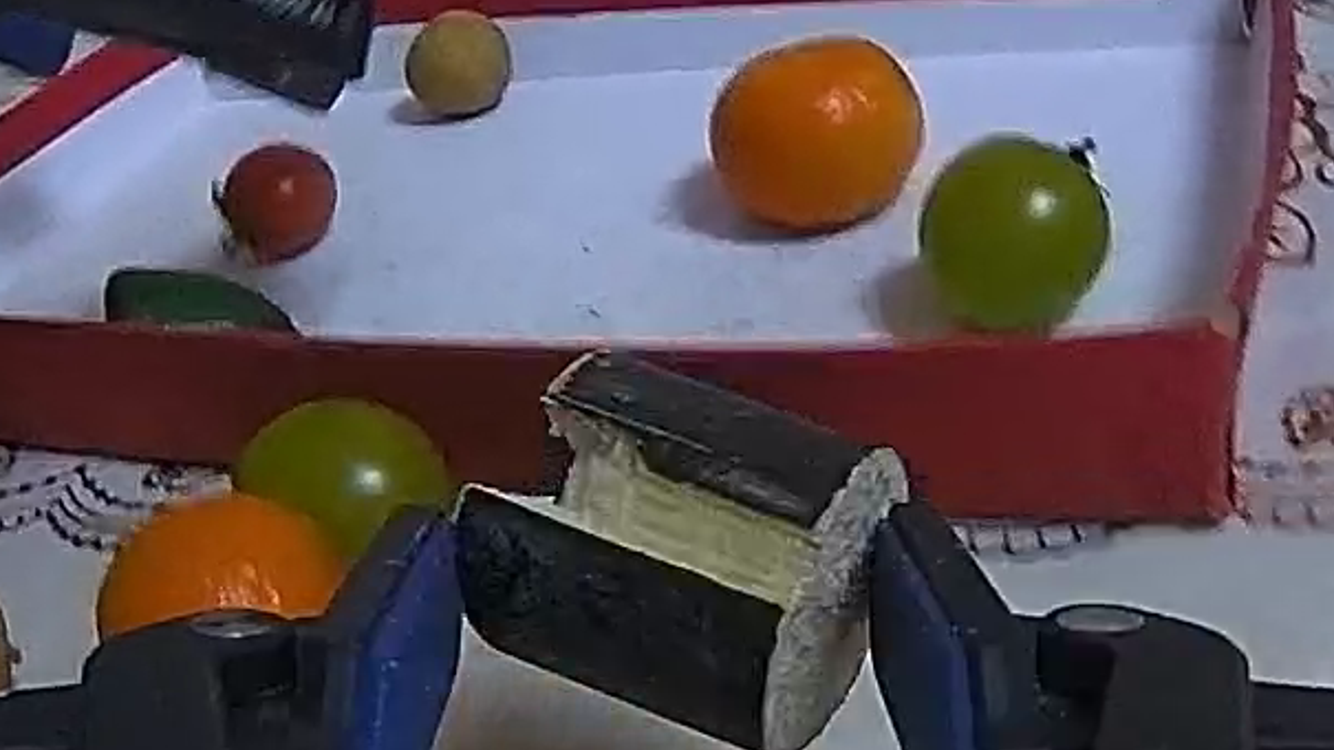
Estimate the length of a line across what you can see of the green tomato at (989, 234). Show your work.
Physical span ≈ 3.4 cm
Endpoints: (920, 234), (1110, 234)
Span in the image = 1110 - 920 = 190 px
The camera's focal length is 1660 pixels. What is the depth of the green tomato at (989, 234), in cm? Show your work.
Depth = focal length · physical span / span in the image = 1660 · 3.4 / 190 = 29.7 cm
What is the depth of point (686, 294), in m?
0.334
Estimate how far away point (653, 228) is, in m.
0.361
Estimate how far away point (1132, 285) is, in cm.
30.2
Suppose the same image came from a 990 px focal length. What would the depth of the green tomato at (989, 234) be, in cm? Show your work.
Depth = focal length · physical span / span in the image = 990 · 3.4 / 190 = 17.7 cm
